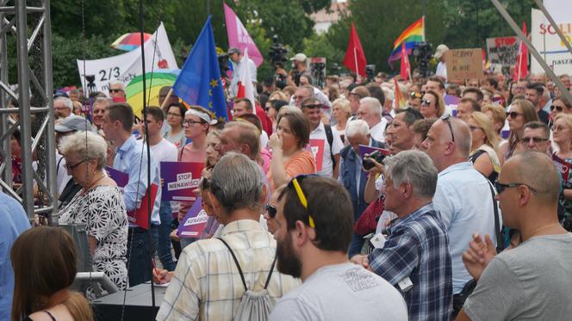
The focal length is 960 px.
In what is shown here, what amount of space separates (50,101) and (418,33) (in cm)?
2034

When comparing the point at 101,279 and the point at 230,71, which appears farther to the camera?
the point at 230,71

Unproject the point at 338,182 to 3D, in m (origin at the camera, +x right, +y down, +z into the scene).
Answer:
(0.18, 0.08, 3.33)

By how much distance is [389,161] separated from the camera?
4801 mm

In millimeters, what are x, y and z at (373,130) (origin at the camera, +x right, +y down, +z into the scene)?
(930, -321, 10258)

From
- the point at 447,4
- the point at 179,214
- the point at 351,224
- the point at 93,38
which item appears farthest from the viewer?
the point at 447,4

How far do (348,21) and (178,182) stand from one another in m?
55.1

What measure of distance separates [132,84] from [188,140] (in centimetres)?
272

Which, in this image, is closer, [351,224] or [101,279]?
[351,224]

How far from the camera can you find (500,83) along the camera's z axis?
2072 centimetres

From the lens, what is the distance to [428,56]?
21.4 metres

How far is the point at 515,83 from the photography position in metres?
17.6

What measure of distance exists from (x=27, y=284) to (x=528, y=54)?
24854mm

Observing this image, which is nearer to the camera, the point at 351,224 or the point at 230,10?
the point at 351,224

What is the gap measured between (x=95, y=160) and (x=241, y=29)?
10.9 meters

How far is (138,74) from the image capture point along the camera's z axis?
48.2 ft

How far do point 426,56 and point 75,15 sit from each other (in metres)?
12.2

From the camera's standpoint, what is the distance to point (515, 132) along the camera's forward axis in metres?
8.80

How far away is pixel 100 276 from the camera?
15.6 feet

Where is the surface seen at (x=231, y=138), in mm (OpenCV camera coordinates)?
(-359, -147, 6324)

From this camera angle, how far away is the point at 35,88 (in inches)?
240

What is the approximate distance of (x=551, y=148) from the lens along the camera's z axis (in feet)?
28.1

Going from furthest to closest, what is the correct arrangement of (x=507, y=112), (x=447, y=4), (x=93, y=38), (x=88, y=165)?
1. (x=447, y=4)
2. (x=93, y=38)
3. (x=507, y=112)
4. (x=88, y=165)
